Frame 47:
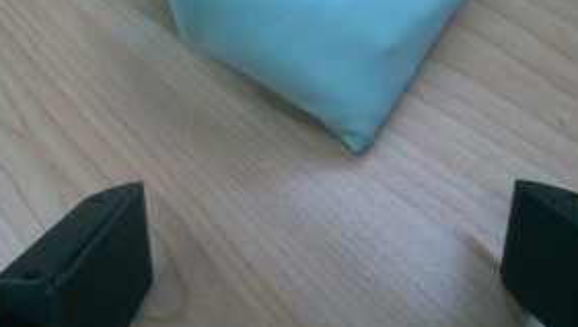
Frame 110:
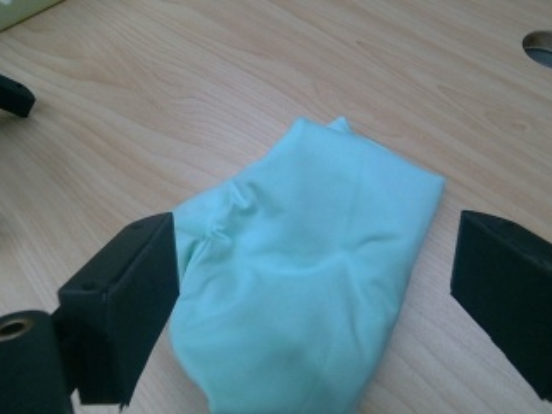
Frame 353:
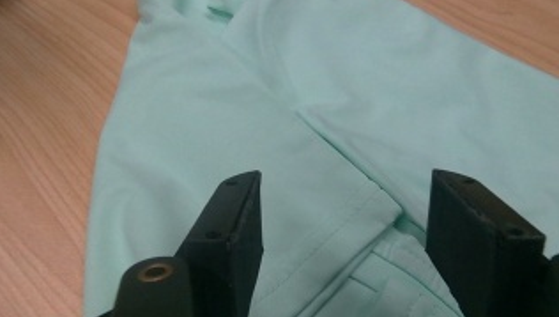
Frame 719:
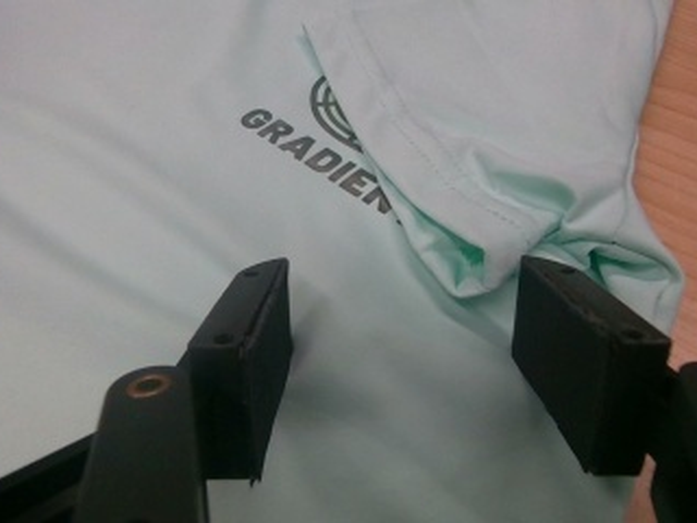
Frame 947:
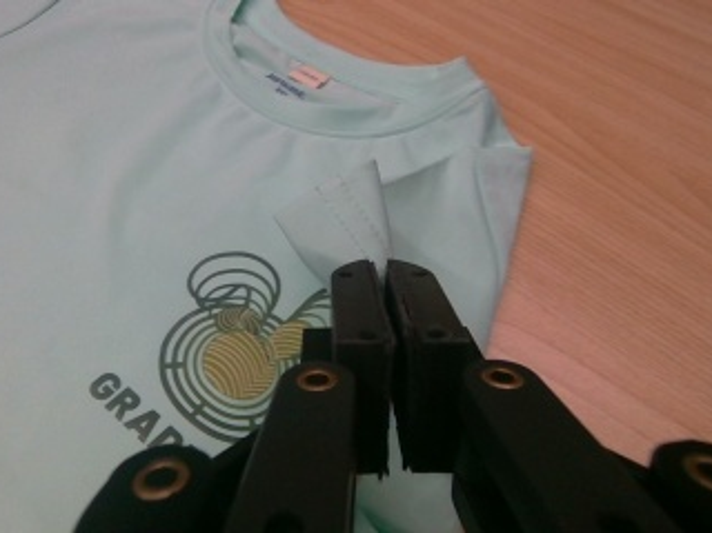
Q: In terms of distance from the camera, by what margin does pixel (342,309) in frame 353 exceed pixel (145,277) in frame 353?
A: 6.6 centimeters.
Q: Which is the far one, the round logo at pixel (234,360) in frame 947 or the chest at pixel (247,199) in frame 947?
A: The chest.
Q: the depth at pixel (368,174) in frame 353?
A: 15.6 centimeters.
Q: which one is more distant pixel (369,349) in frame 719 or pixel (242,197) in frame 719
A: Pixel (242,197) in frame 719.
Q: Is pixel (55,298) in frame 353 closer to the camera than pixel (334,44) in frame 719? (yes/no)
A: Yes.
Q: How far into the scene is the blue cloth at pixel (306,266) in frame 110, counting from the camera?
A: 18.4 centimeters.
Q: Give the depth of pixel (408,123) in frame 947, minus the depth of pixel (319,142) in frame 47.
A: 9.9 centimeters.
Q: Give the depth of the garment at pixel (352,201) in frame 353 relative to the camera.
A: 15.1 centimeters.
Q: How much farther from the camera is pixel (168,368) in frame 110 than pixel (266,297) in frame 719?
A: 10.1 centimeters.
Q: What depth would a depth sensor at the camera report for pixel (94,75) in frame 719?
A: 16.2 centimeters.
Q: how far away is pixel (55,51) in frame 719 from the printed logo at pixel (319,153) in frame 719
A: 11.0 centimeters.
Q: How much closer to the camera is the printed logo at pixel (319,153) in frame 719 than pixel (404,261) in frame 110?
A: 4.9 centimeters.
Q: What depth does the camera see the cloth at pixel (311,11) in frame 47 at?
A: 10.0 centimeters.
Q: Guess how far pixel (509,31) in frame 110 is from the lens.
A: 31.4 centimeters.
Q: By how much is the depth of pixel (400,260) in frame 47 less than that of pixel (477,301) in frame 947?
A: 7.5 centimeters.
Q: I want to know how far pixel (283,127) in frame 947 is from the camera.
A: 20.9 centimeters.
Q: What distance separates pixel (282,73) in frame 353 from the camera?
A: 18.5 centimeters.
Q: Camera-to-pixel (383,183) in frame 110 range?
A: 20.7 centimeters.
